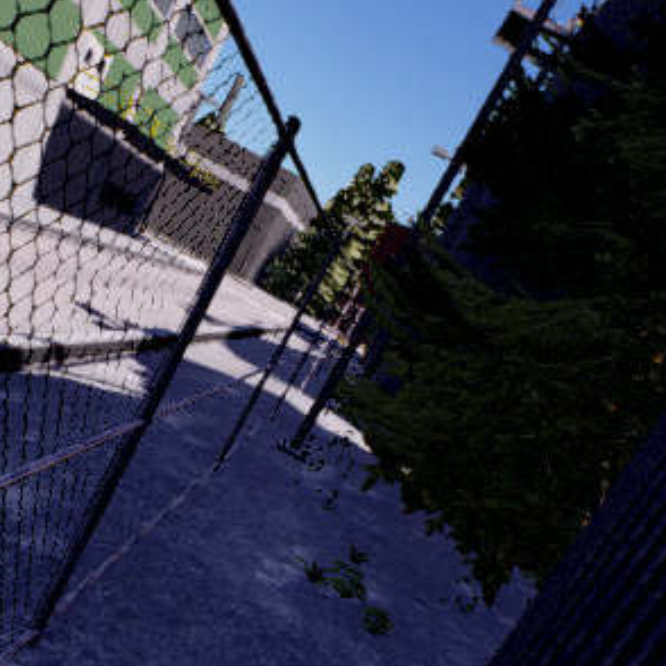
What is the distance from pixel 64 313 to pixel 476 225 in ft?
25.3

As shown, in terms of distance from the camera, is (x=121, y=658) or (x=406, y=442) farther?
(x=406, y=442)

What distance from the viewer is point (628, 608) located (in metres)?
2.40

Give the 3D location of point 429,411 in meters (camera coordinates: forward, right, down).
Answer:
(10.49, 1.28, 1.16)

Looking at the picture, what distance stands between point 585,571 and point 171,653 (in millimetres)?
2742

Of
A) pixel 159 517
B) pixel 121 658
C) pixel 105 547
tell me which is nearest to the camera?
pixel 121 658

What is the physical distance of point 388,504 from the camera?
12256mm

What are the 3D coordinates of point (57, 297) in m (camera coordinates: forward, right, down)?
(14.81, -5.84, -0.71)

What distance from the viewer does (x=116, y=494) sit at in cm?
643

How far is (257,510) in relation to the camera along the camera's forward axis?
820 centimetres

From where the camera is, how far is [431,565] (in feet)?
32.9

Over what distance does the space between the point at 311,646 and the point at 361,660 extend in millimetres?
539

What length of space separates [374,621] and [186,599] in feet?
6.89

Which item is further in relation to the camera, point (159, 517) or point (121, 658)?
point (159, 517)

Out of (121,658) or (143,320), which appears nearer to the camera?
(121,658)

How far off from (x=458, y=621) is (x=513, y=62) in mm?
8007

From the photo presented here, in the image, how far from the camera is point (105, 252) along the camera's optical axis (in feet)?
97.0

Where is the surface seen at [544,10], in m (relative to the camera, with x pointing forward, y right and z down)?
(11.74, 2.85, -4.46)

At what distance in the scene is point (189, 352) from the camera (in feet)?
60.0

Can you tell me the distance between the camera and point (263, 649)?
520 cm

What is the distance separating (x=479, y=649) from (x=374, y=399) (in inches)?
215

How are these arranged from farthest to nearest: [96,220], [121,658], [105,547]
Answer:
[96,220], [105,547], [121,658]

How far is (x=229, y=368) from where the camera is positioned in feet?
61.5
